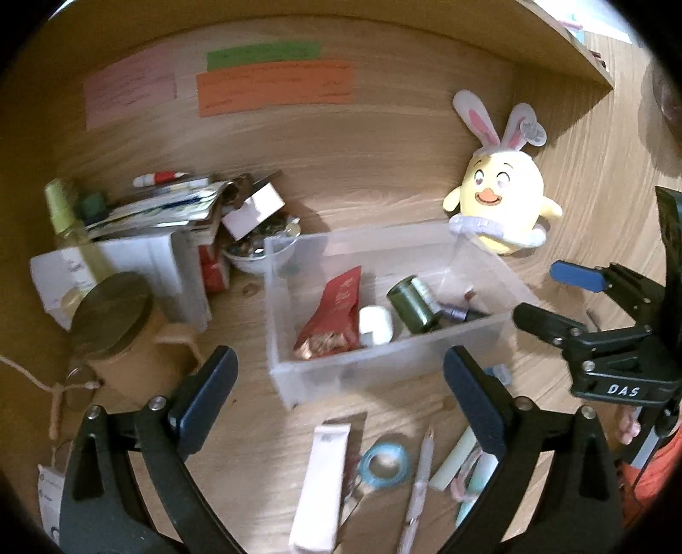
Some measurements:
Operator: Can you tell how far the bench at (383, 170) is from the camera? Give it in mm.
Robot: 388
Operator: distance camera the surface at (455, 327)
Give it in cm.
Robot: 19
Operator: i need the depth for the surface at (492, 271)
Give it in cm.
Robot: 28
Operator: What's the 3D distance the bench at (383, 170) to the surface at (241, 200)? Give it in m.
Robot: 0.23
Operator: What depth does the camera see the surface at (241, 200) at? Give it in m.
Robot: 0.27
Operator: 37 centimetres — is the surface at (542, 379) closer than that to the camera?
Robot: yes
